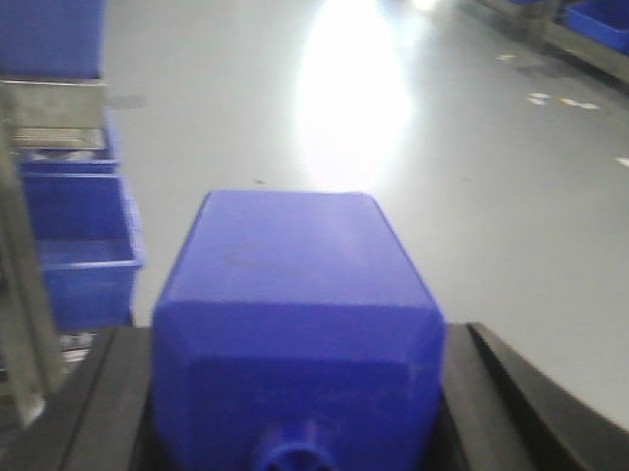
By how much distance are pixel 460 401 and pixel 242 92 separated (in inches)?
111.02

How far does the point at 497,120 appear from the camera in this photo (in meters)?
2.70

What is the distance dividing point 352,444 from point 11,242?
0.77 metres

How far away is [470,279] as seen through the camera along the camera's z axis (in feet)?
6.17

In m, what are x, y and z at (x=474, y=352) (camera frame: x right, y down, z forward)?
(0.027, 0.019, 0.103)

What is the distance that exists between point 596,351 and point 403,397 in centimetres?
178.4

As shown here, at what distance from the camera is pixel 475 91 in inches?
115.55

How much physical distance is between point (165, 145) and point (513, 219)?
4.413 feet

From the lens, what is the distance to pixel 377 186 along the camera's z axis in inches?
89.81

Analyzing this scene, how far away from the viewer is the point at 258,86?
2865 mm

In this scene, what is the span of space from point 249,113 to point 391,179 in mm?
761

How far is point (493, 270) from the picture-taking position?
1905 millimetres

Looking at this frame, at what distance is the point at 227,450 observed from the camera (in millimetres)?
84

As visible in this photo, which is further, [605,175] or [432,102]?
[432,102]

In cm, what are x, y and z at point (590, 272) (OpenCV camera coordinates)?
(85.0, 11.2, 191.3)

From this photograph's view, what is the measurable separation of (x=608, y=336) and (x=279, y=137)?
1399mm

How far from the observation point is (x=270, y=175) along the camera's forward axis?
2.33 m

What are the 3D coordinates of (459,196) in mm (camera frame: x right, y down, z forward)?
(530, -146, 2224)

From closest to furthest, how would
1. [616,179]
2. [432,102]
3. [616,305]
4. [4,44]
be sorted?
[4,44], [616,305], [616,179], [432,102]

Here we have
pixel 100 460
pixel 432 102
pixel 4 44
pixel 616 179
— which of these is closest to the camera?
pixel 100 460

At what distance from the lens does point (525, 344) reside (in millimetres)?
1708

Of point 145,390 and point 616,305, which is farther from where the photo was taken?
point 616,305

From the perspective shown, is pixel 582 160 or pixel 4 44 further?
pixel 582 160
